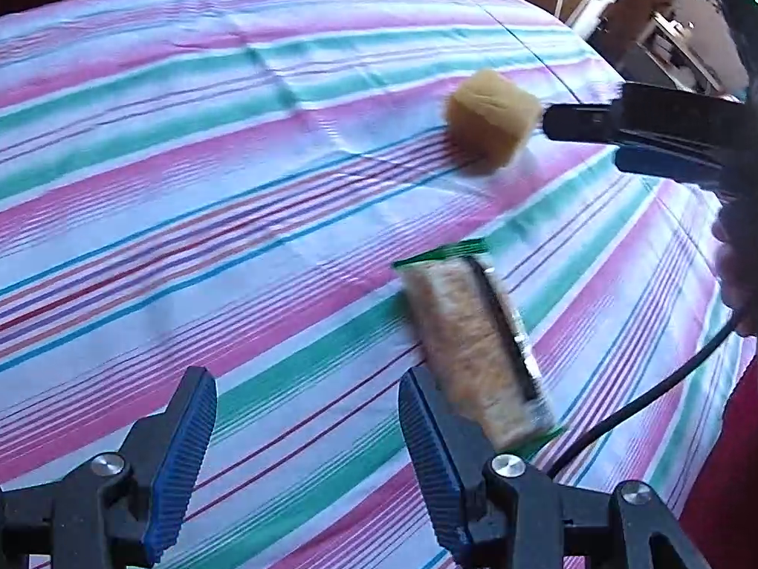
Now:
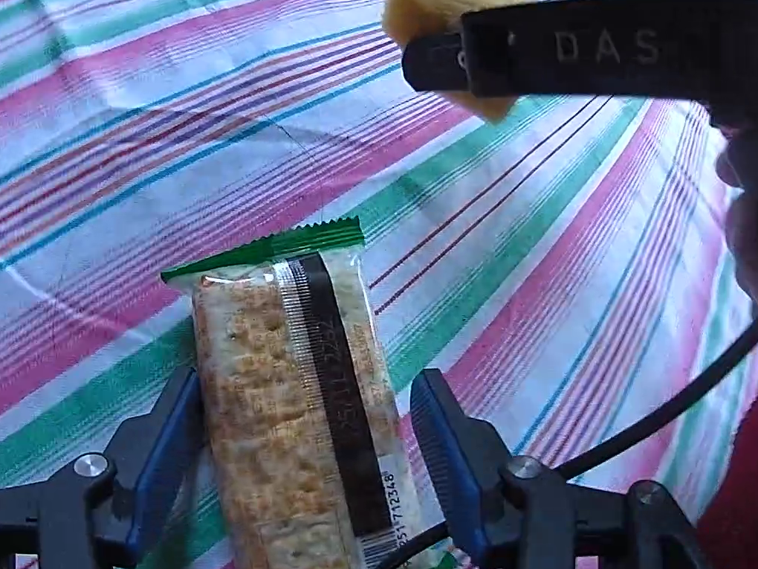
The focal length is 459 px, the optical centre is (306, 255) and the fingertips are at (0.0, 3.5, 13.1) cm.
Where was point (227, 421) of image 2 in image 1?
[451, 334]
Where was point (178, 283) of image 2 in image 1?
[402, 267]
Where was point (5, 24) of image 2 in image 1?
[234, 68]
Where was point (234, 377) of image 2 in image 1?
[451, 316]
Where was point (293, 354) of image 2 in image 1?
[477, 306]
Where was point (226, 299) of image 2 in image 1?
[440, 274]
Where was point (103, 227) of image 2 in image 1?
[352, 225]
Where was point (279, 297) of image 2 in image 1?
[464, 275]
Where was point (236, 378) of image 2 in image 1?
[453, 316]
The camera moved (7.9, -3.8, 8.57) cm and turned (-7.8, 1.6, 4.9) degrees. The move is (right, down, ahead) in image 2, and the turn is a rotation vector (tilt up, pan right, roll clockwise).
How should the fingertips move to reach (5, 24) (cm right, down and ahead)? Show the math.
Same point in image 1: (234, 68)
Lens distortion: too large to triangulate
Estimated depth ≈ 15.9 cm
Right of the camera ≈ -14.0 cm
Down from the camera ≈ -10.8 cm
Offset = (right, down, depth) - fingertips = (-14.0, -10.8, 15.9) - (0.0, 3.5, 13.1) = (-14.0, -14.3, 2.8) cm
Is that point where the fingertips would close? no
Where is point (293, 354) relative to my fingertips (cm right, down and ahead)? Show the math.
Same point in image 1: (477, 306)
Lens distortion: too large to triangulate
Estimated depth ≈ 11.5 cm
Right of the camera = (x - centre x) · depth / focal length = (293 - 306) · 11.5 / 459 = -0.3 cm
Down from the camera = (y - centre y) · depth / focal length = (354 - 255) · 11.5 / 459 = 2.5 cm
Offset = (right, down, depth) - fingertips = (-0.3, 2.5, 11.5) - (0.0, 3.5, 13.1) = (-0.3, -1.0, -1.6) cm
Is that point where the fingertips would close? maybe
